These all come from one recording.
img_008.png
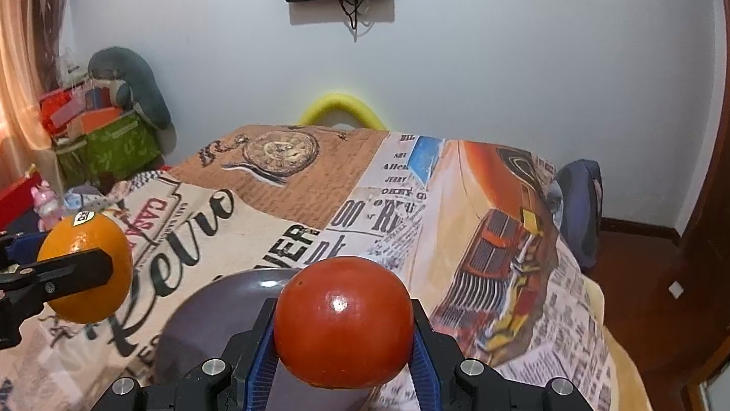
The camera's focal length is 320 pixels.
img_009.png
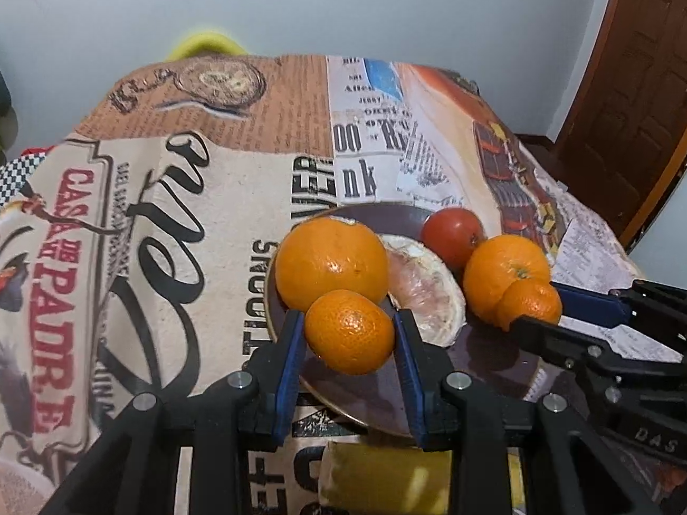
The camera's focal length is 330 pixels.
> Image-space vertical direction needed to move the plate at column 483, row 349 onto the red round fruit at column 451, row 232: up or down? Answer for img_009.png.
up
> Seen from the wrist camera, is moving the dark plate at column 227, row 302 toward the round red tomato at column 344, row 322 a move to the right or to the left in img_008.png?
right
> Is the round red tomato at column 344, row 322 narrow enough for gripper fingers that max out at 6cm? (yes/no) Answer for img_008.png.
yes
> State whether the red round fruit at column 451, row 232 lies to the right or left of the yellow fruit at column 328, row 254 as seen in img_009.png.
right
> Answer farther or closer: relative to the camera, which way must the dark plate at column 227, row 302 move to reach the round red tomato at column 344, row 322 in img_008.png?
closer
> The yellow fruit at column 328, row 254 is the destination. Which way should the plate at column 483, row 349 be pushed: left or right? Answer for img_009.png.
left
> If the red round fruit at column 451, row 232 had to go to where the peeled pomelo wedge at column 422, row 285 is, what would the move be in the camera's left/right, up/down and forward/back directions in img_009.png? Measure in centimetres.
left: 2.4cm, down: 3.5cm, back: 1.3cm
